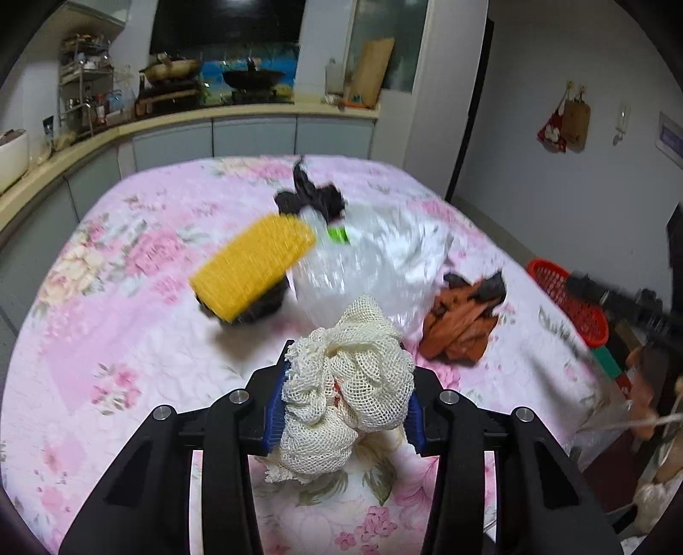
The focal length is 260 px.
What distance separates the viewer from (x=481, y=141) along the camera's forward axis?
1.89 meters

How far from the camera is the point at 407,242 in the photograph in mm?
223

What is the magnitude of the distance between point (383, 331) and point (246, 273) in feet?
0.28

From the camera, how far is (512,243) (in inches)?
73.86

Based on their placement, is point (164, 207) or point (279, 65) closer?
point (164, 207)

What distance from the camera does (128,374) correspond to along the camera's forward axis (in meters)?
0.14

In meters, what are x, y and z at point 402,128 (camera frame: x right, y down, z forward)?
(0.253, -0.642, 0.936)

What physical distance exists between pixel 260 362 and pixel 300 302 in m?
0.05

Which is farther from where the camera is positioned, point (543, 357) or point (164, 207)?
point (164, 207)

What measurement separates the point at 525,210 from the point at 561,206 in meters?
0.35

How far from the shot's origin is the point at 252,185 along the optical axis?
0.38m

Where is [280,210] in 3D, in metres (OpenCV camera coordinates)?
(-0.073, -0.088, 0.302)

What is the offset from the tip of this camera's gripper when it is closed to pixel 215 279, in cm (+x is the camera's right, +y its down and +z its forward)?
(-7.2, -3.7, 0.8)

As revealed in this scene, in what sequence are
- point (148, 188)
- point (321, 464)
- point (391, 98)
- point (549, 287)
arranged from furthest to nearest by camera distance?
point (391, 98), point (549, 287), point (148, 188), point (321, 464)

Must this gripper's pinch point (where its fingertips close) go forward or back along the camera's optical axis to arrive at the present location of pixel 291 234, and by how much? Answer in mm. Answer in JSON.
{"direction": "forward", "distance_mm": 33}

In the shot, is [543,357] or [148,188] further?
[148,188]

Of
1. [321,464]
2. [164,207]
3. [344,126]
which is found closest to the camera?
[321,464]

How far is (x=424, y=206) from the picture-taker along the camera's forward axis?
398 millimetres

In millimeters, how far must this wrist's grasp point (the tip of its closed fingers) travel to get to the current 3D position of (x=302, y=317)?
82

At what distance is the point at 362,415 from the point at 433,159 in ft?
3.89

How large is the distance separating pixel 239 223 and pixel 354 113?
101.6 cm

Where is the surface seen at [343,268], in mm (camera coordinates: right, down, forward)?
(1, -9, 160)

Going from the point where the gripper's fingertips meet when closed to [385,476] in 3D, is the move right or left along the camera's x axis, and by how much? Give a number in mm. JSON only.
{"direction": "right", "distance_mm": 26}

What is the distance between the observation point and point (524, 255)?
5.835 feet

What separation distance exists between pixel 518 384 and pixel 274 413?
19.9cm

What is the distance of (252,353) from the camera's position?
0.17 m

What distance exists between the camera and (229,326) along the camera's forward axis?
187 mm
